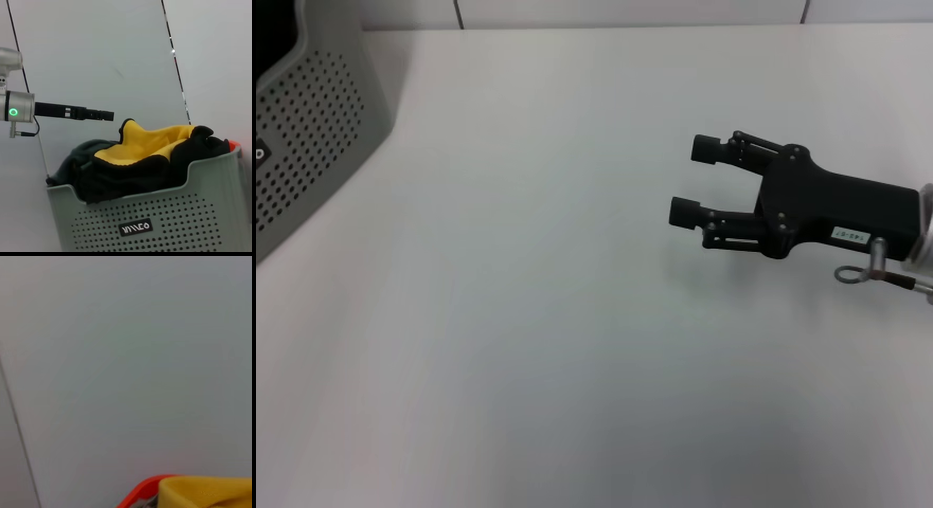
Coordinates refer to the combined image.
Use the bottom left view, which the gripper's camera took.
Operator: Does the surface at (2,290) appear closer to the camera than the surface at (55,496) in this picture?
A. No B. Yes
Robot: B. Yes
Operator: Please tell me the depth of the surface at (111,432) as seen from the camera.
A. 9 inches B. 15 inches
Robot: B. 15 inches
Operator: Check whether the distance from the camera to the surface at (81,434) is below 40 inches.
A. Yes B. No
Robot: A. Yes
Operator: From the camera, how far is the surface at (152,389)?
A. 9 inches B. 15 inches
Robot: B. 15 inches
